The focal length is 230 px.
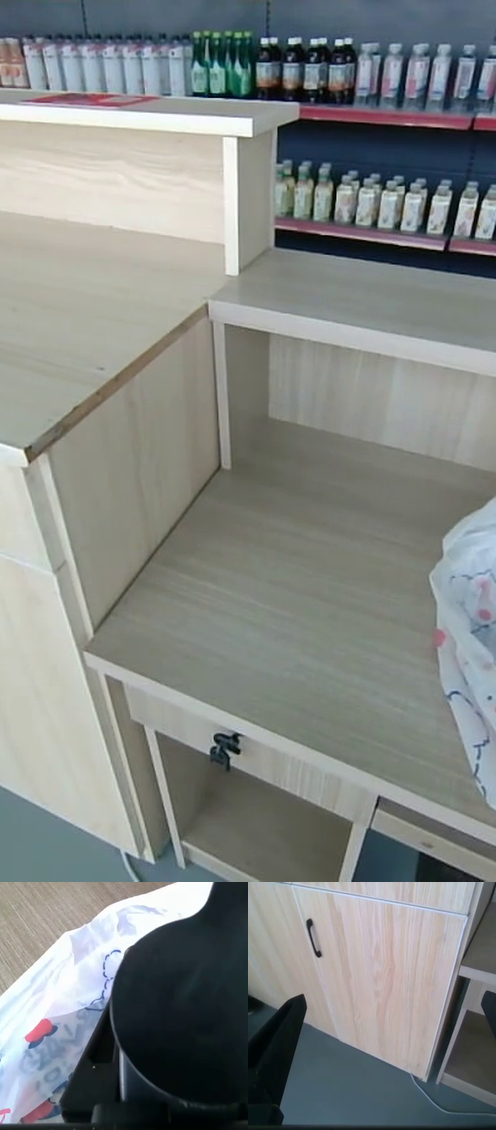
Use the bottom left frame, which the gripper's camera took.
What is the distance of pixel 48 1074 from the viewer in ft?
0.706

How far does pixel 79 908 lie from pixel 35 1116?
226 millimetres

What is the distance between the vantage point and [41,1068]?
21.5 centimetres

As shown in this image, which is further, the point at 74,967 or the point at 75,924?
the point at 75,924

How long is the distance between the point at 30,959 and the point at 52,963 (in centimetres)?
6.8

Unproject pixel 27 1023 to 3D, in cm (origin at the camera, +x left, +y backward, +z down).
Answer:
(7.2, -17.7, 1.3)

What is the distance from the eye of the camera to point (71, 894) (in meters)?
0.281

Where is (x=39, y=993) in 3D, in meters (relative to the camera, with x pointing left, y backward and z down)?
(0.069, -0.191, -0.010)

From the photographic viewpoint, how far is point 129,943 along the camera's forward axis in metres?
0.209

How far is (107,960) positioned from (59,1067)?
11.1cm

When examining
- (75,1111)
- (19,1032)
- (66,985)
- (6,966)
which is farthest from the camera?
(6,966)

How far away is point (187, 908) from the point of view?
170 millimetres

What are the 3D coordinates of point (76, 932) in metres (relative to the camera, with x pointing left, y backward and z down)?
(0.042, -0.207, -0.066)

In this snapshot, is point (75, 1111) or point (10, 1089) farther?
point (10, 1089)

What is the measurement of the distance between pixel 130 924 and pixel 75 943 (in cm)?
5.4

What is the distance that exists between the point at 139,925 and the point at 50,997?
0.098 metres

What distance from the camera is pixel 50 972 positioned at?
200 millimetres

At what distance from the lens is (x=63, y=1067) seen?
21.8 cm

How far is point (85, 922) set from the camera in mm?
269

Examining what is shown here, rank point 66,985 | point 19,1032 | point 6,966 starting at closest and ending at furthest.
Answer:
1. point 19,1032
2. point 66,985
3. point 6,966

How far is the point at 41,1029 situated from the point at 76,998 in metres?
0.043

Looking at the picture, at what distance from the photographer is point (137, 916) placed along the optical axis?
0.636ft

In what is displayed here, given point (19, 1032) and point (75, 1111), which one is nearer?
point (75, 1111)
